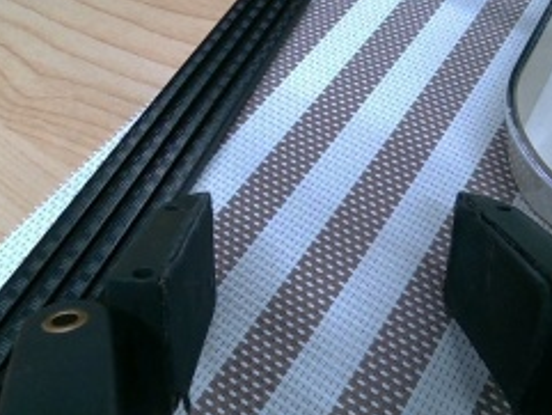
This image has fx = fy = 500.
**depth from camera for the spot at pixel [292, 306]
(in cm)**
10.6

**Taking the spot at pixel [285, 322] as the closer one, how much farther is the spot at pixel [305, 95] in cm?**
3.2

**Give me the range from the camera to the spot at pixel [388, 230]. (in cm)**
11.5

